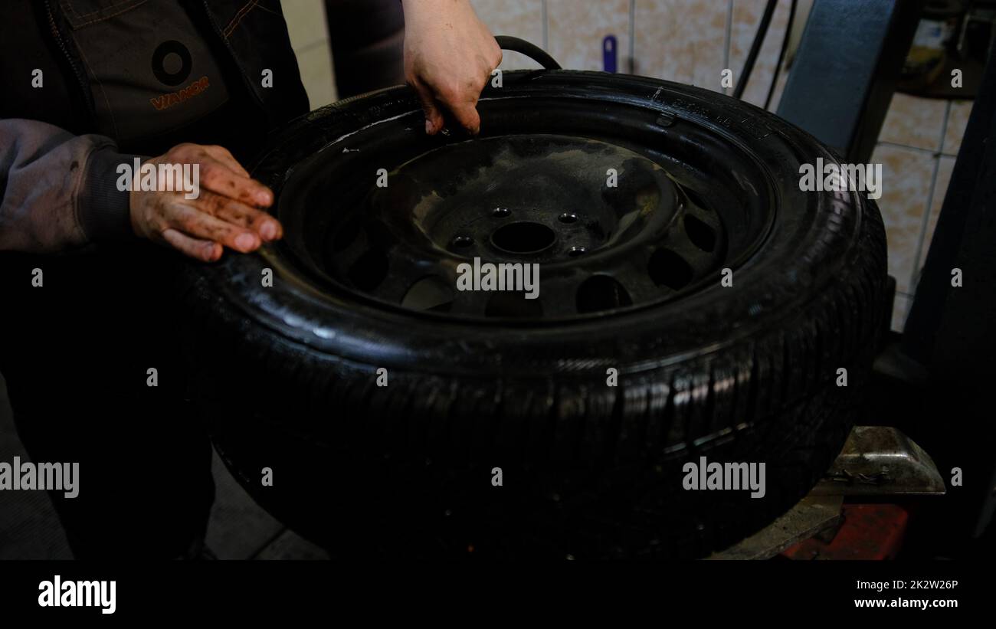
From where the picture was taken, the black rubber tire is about one hundred seven centimetres away.
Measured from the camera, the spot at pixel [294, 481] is one hundred seventeen centimetres away.
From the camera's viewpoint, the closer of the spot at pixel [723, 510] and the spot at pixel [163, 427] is the spot at pixel [723, 510].
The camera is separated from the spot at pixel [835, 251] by one hundred eighteen centimetres.
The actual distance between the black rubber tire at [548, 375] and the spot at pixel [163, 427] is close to seventy-one centimetres.
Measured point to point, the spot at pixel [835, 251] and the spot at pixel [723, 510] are twenty-six centimetres apart.
